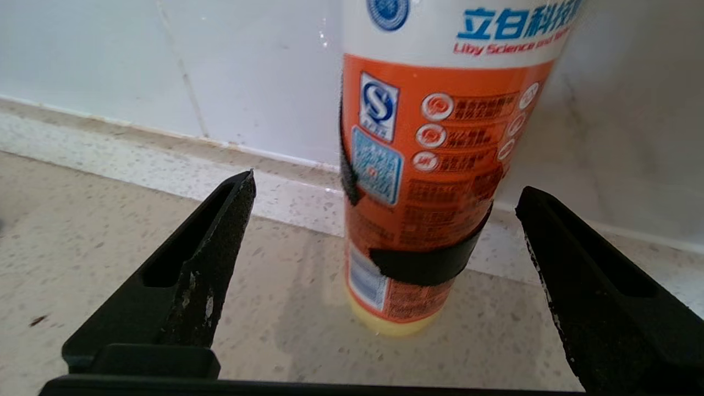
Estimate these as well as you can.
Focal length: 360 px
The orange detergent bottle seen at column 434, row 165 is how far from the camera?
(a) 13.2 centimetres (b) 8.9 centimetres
b
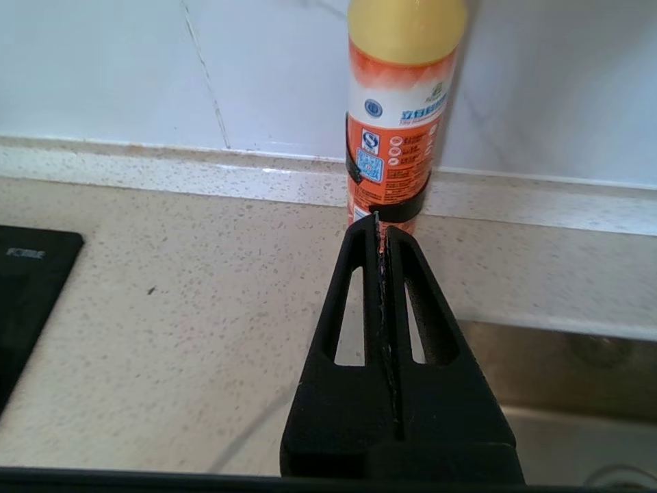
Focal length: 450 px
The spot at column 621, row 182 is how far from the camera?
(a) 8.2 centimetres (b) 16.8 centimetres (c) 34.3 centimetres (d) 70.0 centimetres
c
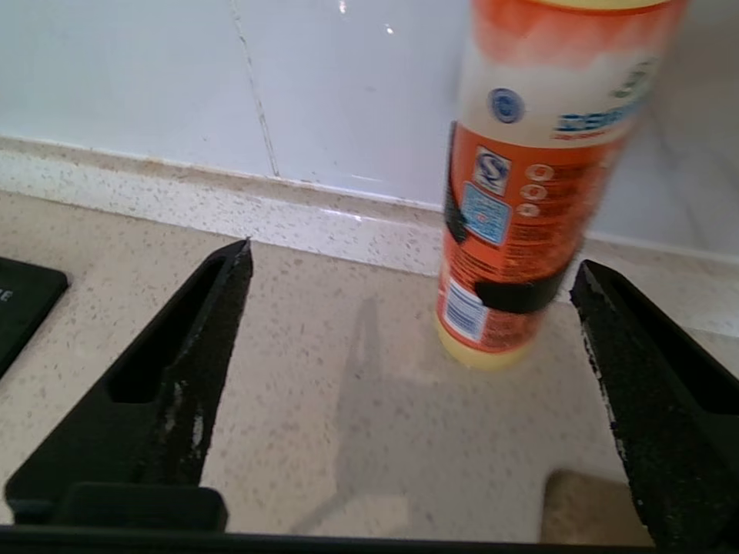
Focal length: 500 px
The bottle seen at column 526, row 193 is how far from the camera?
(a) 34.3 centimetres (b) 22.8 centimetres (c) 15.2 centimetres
c
